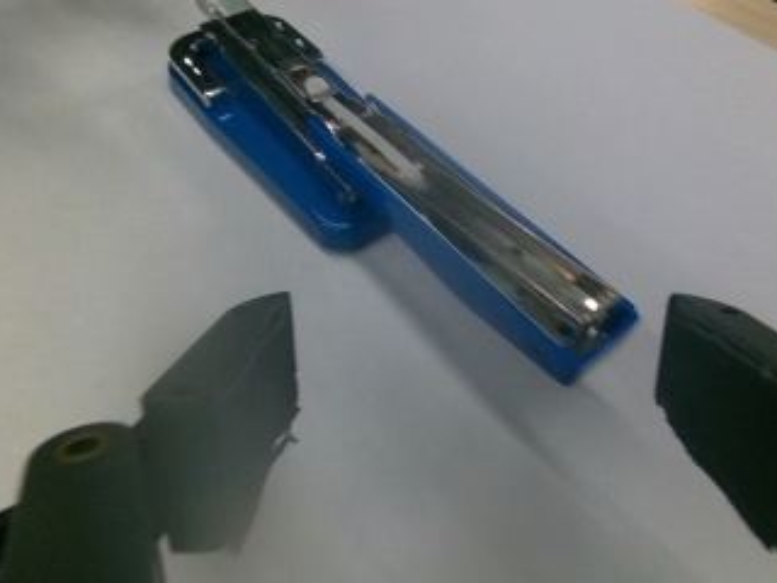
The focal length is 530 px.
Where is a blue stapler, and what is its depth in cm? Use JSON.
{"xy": [360, 178], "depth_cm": 15.9}
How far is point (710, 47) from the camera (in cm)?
26.4
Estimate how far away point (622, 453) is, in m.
0.140
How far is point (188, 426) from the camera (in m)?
0.063
